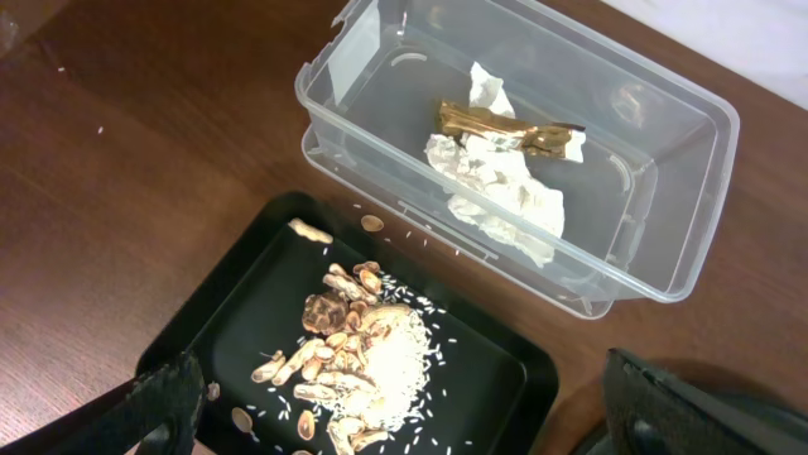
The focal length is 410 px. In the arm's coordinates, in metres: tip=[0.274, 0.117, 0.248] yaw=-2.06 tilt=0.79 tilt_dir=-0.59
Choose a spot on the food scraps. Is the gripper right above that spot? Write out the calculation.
Food scraps: pixel (354, 360)
Going straight down, the gripper lands at: (370, 369)
Offset right in the picture ≈ -0.013 m
Offset up in the picture ≈ 0.007 m
Picture right, in the arm's axes = (cos(yaw), sin(yaw)) = (cos(-2.06), sin(-2.06)) = (-0.470, -0.883)
Picture up, in the arm's axes = (-sin(yaw), cos(yaw)) = (0.883, -0.470)
Move = offset right × picture right + offset up × picture up = -0.013 × (-0.470, -0.883) + 0.007 × (0.883, -0.470) = (0.012, 0.008) m
New position = tip + move = (0.274, 0.117) + (0.012, 0.008) = (0.286, 0.125) m
Length of the move = √(0.012² + 0.008²) = 0.014 m
Lined up (within 0.02 m)? 0.014 < 0.02, so yes
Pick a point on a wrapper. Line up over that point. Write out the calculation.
Wrapper: pixel (506, 127)
Going straight down, the gripper lands at: (370, 369)
Offset right in the picture ≈ 0.112 m
Offset up in the picture ≈ 0.206 m
Picture right, in the arm's axes = (cos(yaw), sin(yaw)) = (cos(-2.06), sin(-2.06)) = (-0.470, -0.883)
Picture up, in the arm's axes = (-sin(yaw), cos(yaw)) = (0.883, -0.470)
Move = offset right × picture right + offset up × picture up = 0.112 × (-0.470, -0.883) + 0.206 × (0.883, -0.470) = (0.129, -0.196) m
New position = tip + move = (0.274, 0.117) + (0.129, -0.196) = (0.403, -0.079) m
Length of the move = √(0.129² + (-0.196)²) = 0.235 m
Lined up before moving (within 0.02 m)? 0.235 ≥ 0.02, so no
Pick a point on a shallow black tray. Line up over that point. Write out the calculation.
Shallow black tray: pixel (240, 303)
Going straight down, the gripper lands at: (370, 369)
Offset right in the picture ≈ -0.108 m
Offset up in the picture ≈ 0.049 m
Picture right, in the arm's axes = (cos(yaw), sin(yaw)) = (cos(-2.06), sin(-2.06)) = (-0.470, -0.883)
Picture up, in the arm's axes = (-sin(yaw), cos(yaw)) = (0.883, -0.470)
Move = offset right × picture right + offset up × picture up = -0.108 × (-0.470, -0.883) + 0.049 × (0.883, -0.470) = (0.094, 0.072) m
New position = tip + move = (0.274, 0.117) + (0.094, 0.072) = (0.368, 0.189) m
Length of the move = √(0.094² + 0.072²) = 0.118 m
Lined up before moving (within 0.02 m)? 0.118 ≥ 0.02, so no
